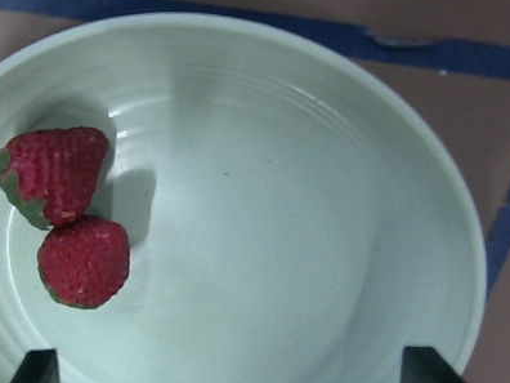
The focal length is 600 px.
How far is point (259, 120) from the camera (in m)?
0.187
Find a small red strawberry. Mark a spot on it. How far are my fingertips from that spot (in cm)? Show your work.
Where the fingertips would meet: at (228, 364), depth ≈ 15.9 cm
Small red strawberry: at (85, 253), depth ≈ 19.8 cm
Ahead = object depth − fingertip depth = 19.8 − 15.9 = 3.9 cm
Right of the fingertips ≈ -4.4 cm
Down from the fingertips ≈ -2.7 cm
Distance = √(ahead² + right² + down²) = √(3.9² + (-4.4)² + (-2.7)²) = 6.5 cm
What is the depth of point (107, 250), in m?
0.199
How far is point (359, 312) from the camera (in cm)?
21.7
